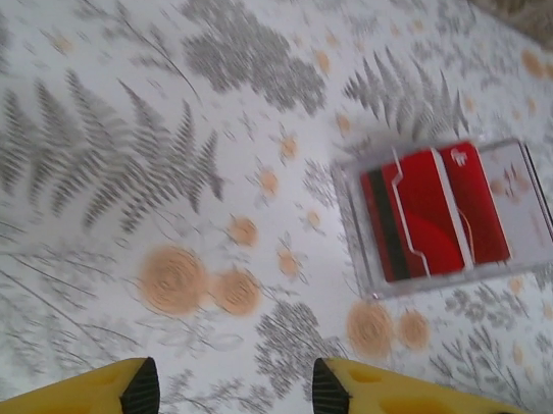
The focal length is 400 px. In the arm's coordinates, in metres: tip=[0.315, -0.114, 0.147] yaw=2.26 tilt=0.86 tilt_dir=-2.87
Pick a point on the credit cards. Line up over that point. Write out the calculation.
Credit cards: at (431, 219)
Going straight down, the gripper lands at: (128, 366)
Gap right in the picture ≈ 0.187 m
Gap up in the picture ≈ 0.091 m
Picture right, in the arm's axes = (cos(yaw), sin(yaw)) = (cos(2.26), sin(2.26)) = (-0.636, 0.772)
Picture up, in the arm's axes = (-sin(yaw), cos(yaw)) = (-0.772, -0.636)
Move = gap right × picture right + gap up × picture up = 0.187 × (-0.636, 0.772) + 0.091 × (-0.772, -0.636) = (-0.189, 0.086) m
Target = tip + move = (0.315, -0.114) + (-0.189, 0.086) = (0.126, -0.028) m
Length of the move = √((-0.189)² + 0.086²) = 0.208 m
Already lined up (within 0.02 m)? 0.208 ≥ 0.02, so no
